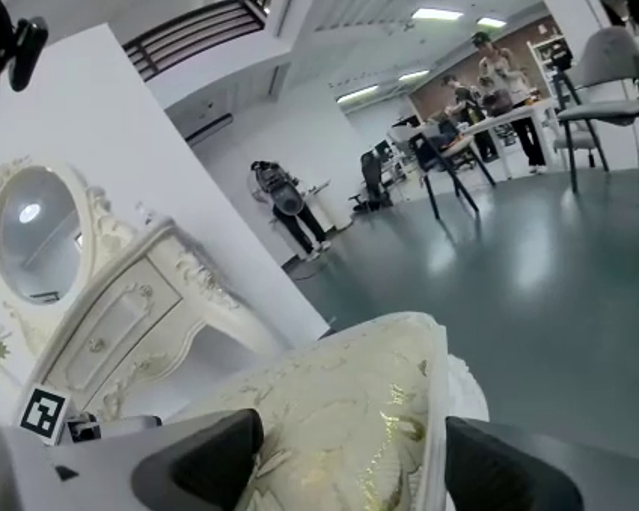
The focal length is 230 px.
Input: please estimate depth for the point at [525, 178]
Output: Close to 128.1 centimetres.
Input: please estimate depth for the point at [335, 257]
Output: Close to 242.2 centimetres.
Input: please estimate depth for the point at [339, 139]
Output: Close to 392.1 centimetres.
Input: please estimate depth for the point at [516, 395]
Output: Close to 35.0 centimetres.
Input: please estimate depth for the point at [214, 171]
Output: Close to 314.3 centimetres.
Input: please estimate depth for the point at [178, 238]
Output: Close to 46.4 centimetres.
